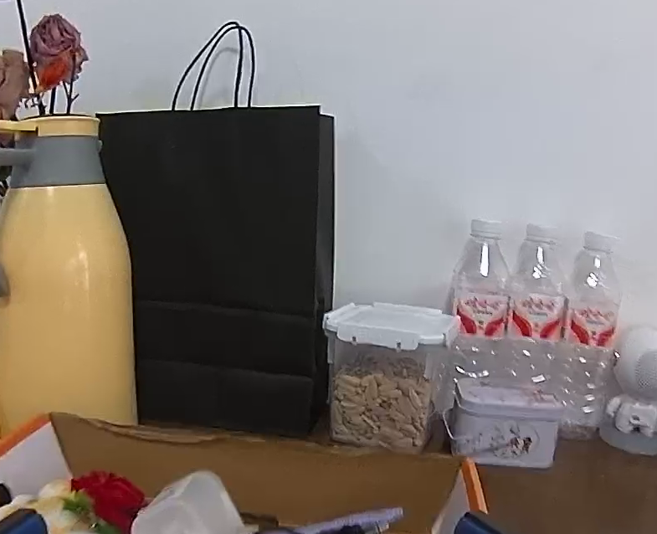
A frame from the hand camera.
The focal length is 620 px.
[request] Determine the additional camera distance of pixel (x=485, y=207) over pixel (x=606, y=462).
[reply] It's 3.7 inches farther away.
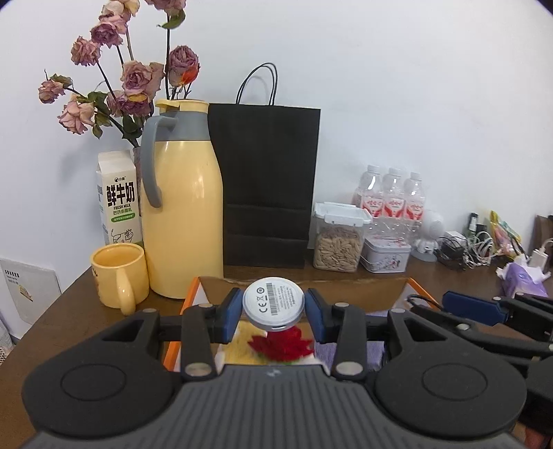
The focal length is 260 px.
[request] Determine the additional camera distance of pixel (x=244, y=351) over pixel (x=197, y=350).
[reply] It's 6.5 inches farther away.
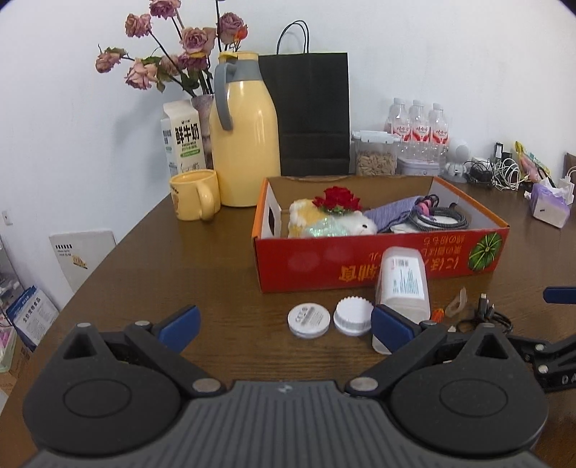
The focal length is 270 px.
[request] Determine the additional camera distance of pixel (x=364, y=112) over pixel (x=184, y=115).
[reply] It's 5.7 inches farther away.
